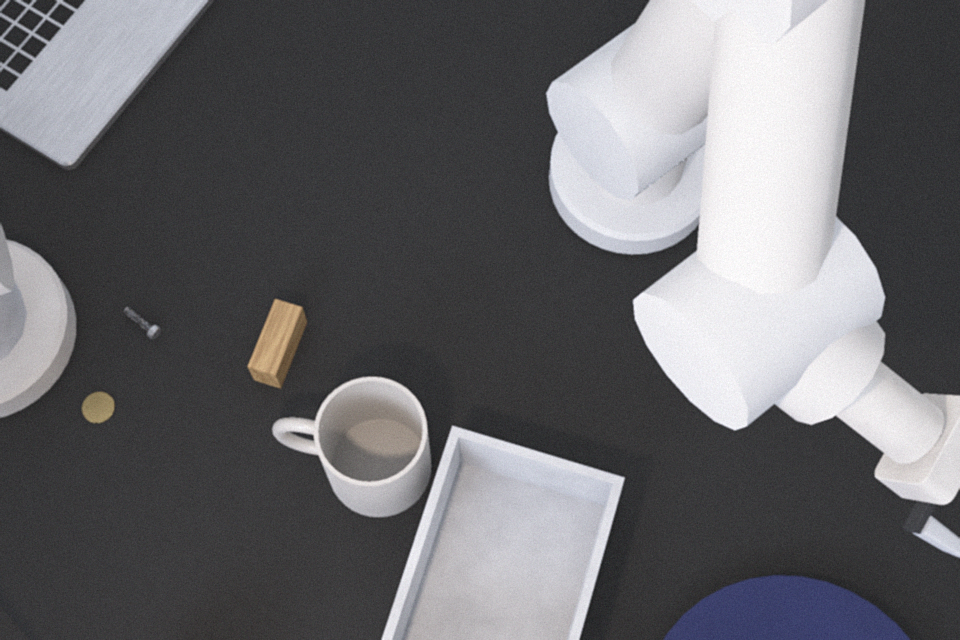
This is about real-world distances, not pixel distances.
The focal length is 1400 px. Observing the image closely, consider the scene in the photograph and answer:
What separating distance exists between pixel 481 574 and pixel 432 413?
132 mm

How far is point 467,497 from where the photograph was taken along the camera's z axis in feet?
3.498

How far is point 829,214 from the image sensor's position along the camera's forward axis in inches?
31.59

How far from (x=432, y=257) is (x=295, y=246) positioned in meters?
0.112

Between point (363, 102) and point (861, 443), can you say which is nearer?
point (861, 443)

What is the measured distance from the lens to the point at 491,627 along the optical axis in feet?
3.387

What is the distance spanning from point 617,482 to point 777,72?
0.360m

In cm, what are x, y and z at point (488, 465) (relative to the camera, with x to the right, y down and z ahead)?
(0.6, 11.0, 105.9)

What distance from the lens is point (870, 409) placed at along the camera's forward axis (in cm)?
87.0

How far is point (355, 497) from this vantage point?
1.012 meters

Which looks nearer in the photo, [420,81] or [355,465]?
[355,465]

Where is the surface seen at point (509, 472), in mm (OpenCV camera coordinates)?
(22, 115, 1059)

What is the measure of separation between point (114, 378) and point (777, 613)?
1.770 feet

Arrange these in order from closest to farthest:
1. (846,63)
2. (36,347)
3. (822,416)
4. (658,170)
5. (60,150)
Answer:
1. (846,63)
2. (822,416)
3. (658,170)
4. (36,347)
5. (60,150)

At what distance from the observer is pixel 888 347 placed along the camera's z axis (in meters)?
1.112

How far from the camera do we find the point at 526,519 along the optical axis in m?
1.061

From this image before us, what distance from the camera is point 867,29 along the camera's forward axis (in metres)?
1.214

